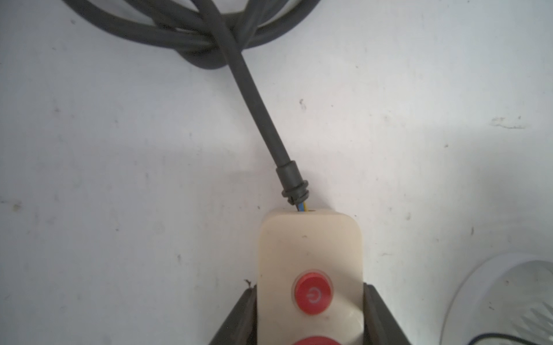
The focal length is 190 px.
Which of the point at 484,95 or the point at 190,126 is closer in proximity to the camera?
the point at 190,126

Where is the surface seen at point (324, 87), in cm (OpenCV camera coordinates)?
(2.9, -4.7, 11.5)

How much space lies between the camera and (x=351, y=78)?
0.119 meters

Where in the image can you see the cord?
(254, 101)

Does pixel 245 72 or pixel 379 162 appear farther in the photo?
pixel 379 162

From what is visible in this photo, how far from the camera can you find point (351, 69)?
0.392 ft

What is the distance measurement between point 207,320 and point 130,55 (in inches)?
5.08

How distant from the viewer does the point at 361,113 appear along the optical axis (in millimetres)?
118

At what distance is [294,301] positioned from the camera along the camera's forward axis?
78 millimetres

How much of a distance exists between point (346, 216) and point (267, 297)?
4.6 centimetres

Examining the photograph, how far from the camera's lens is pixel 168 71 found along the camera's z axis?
0.104 m

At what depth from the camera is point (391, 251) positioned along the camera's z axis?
114mm

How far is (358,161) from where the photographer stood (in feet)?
0.377

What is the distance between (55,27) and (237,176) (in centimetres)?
10.4

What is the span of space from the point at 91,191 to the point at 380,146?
15.4cm

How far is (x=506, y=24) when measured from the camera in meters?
0.143

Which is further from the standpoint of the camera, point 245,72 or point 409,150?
point 409,150

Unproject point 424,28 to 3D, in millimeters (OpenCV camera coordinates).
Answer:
(102, -93, 131)
